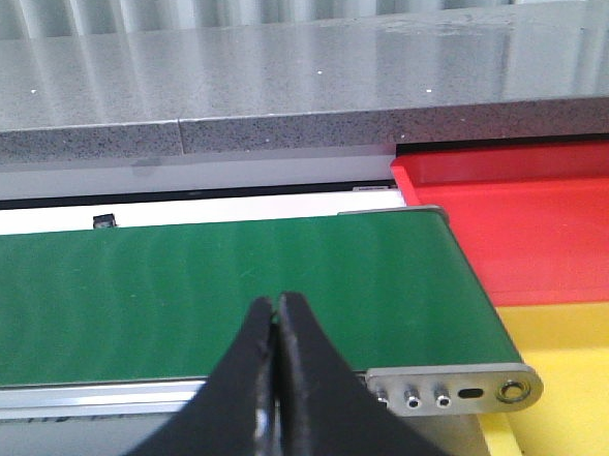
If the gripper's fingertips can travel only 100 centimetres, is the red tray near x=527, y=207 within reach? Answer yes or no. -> yes
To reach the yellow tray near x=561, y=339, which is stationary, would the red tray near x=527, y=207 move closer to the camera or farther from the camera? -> closer
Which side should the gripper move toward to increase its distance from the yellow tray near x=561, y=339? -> left
